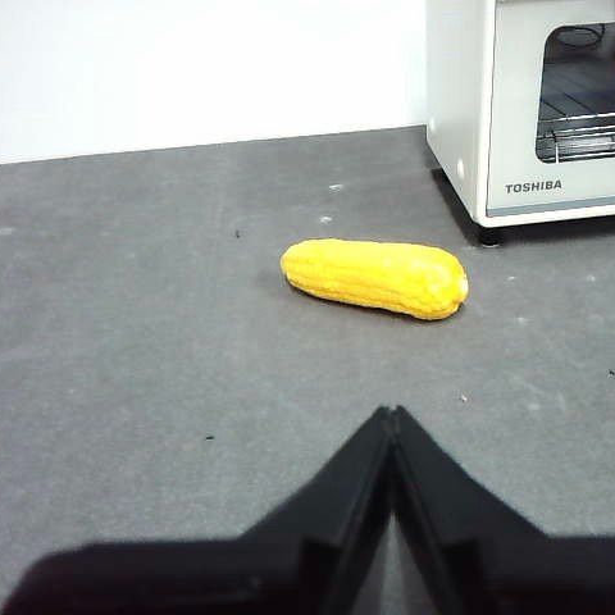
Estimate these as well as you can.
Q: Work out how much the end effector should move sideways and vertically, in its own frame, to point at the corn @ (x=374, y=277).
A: Move 0.4 inches left and 1.5 inches down.
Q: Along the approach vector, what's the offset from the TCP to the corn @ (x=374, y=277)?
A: 9.6 inches in the pointing direction.
